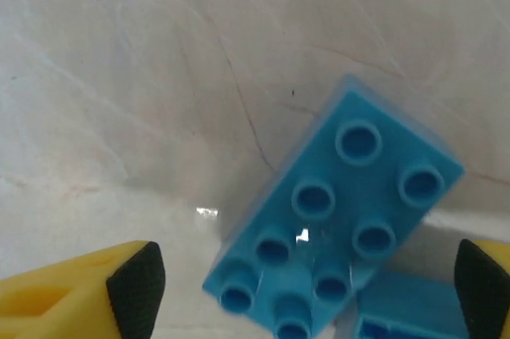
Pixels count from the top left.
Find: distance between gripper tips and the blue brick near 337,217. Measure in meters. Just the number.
0.014
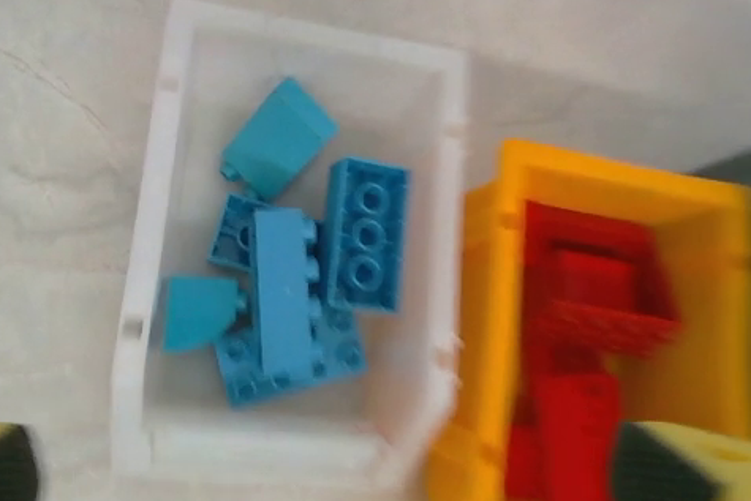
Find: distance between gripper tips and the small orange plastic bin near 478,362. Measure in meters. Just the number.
0.161
